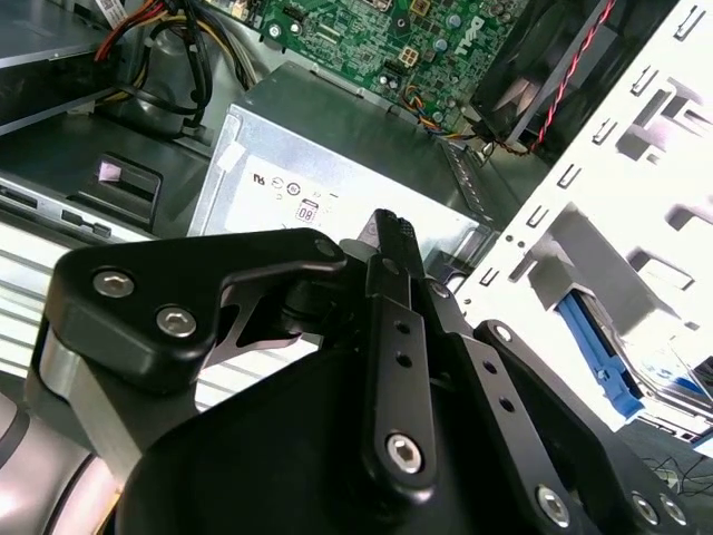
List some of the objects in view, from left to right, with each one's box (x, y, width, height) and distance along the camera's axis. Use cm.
- black cable bundle: [114, 0, 138, 139]; 29.5 cm
- green circuit board: [206, 0, 323, 133]; 29.8 cm
- black cooling fan: [471, 0, 204, 152]; 21.6 cm

